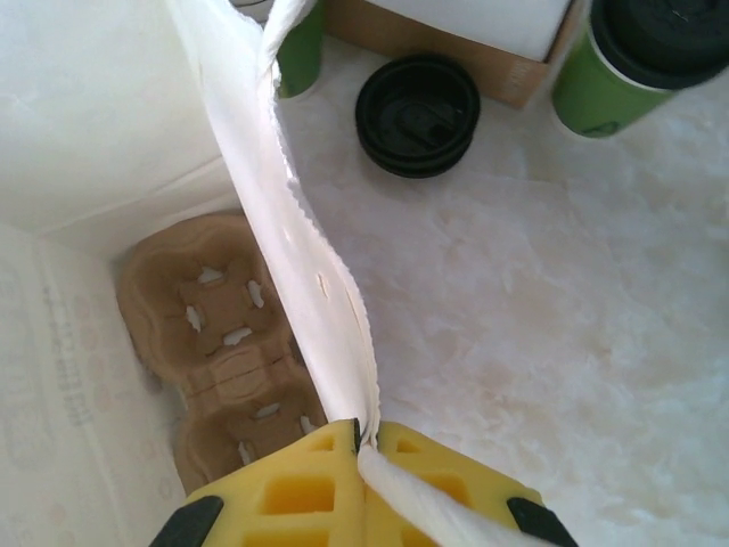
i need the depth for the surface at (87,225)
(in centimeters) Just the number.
24.4
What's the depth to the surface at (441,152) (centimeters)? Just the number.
31.3
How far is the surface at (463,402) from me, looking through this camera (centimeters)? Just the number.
32.8
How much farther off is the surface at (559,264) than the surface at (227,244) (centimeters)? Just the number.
5.1
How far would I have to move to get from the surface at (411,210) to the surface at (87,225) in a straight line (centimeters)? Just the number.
21.8
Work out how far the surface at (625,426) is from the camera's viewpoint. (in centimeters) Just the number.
32.3
